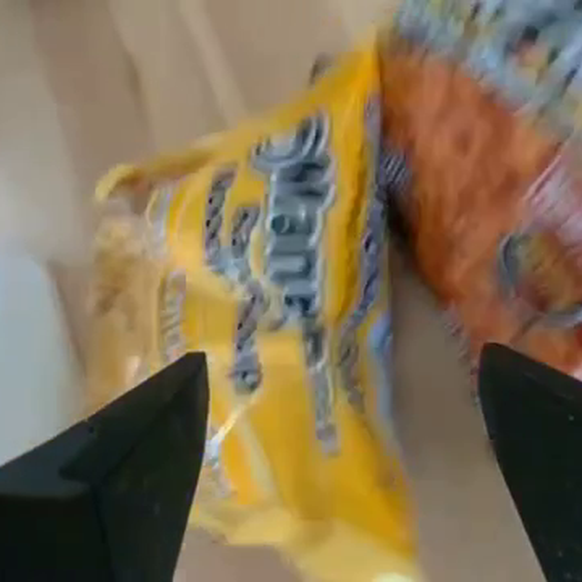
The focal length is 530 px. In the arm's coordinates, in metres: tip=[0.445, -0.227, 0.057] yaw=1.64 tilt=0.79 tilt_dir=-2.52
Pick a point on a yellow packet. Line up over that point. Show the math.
Yellow packet: at (275, 350)
Where the gripper would land: (391, 392)
Offset right in the image ~ -0.022 m
Offset up in the image ~ 0.010 m
Image right, in the arm's axes = (cos(yaw), sin(yaw)) = (cos(1.64), sin(1.64)) = (-0.069, 0.998)
Image up, in the arm's axes = (-sin(yaw), cos(yaw)) = (-0.998, -0.069)
Move = offset right * image right + offset up * image up = -0.022 * (-0.069, 0.998) + 0.010 * (-0.998, -0.069) = (-0.008, -0.023) m
Goal = tip + move = (0.445, -0.227) + (-0.008, -0.023) = (0.437, -0.250) m
Length of the move = sqrt((-0.008)**2 + (-0.023)**2) = 0.024 m
Lined up to begin with (within 0.02 m)? 0.024 >= 0.02, so no
